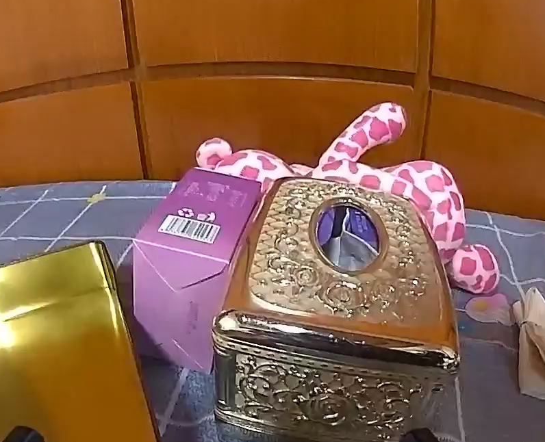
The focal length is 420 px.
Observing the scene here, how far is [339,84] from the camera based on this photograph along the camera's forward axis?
0.504 m

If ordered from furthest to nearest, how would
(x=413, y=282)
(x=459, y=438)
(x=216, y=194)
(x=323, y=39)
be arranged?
(x=323, y=39) → (x=216, y=194) → (x=459, y=438) → (x=413, y=282)

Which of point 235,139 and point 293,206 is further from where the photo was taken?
point 235,139

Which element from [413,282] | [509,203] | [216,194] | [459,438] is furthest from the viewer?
[509,203]

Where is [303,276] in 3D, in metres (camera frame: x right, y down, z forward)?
(0.015, 0.026, 0.196)

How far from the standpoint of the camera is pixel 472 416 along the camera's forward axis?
237mm

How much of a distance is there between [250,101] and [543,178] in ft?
1.360

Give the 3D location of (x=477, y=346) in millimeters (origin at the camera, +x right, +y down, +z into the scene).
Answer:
(167, 91, 298)

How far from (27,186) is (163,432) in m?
0.524

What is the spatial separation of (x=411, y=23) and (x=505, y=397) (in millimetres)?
413

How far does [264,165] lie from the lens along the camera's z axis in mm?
351

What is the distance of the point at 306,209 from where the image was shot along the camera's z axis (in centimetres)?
25.5

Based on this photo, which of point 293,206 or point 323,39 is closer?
point 293,206

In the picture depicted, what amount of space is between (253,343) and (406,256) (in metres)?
0.098

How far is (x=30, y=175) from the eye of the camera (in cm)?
62.7

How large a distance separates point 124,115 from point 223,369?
1.546 feet

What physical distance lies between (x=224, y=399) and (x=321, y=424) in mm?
52

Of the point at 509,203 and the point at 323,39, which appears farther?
the point at 509,203

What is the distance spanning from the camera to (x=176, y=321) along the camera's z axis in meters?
0.249

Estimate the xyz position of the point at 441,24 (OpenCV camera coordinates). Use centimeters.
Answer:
(20.8, -24.7, 44.6)

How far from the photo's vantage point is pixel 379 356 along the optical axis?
6.62 inches

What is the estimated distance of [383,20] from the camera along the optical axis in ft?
1.500

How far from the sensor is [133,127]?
0.567 metres
